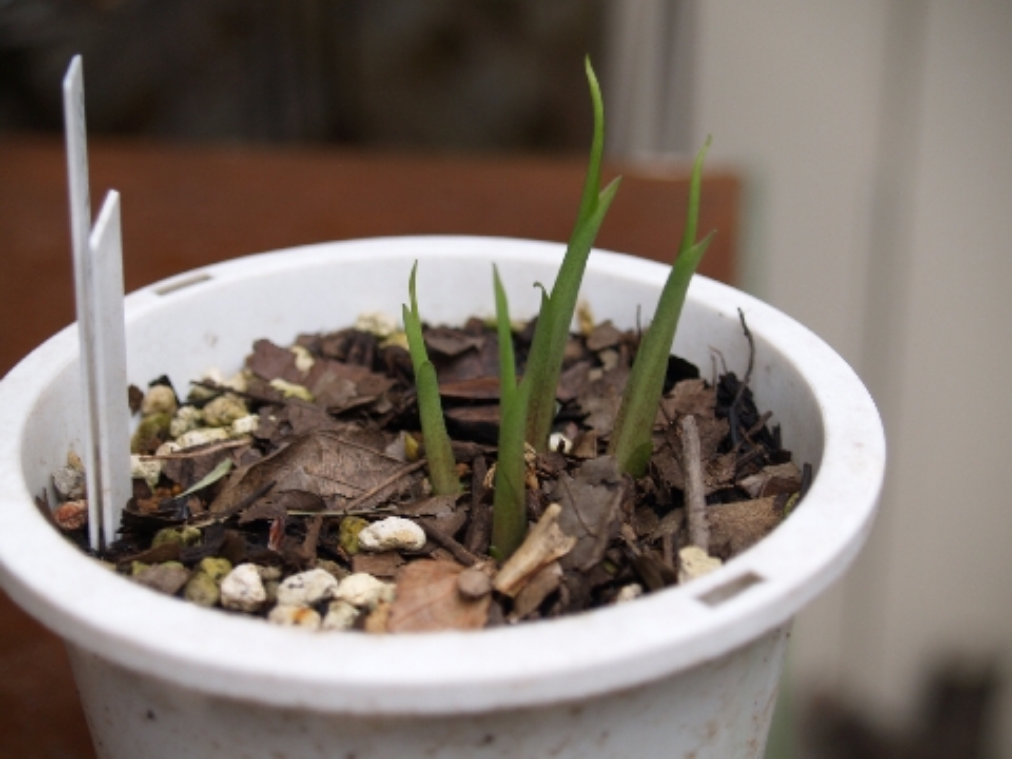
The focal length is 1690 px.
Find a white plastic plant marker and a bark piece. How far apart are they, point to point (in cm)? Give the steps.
White plastic plant marker: pixel (98, 325), depth ≈ 27.8 cm
Bark piece: pixel (534, 553), depth ≈ 27.9 cm
Gap in the image plane ≈ 8.1 cm
Depth gap = 27.9 − 27.8 = 0.1 cm
Distance = √(gap in the image plane² + depth gap²) = √(8.1² + 0.1²) = 8.1 cm
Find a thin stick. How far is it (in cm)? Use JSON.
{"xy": [694, 483], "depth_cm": 29.9}
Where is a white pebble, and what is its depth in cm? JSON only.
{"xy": [393, 536], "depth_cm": 29.3}
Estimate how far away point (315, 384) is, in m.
0.354
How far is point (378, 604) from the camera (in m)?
0.282
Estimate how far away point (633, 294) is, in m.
0.360
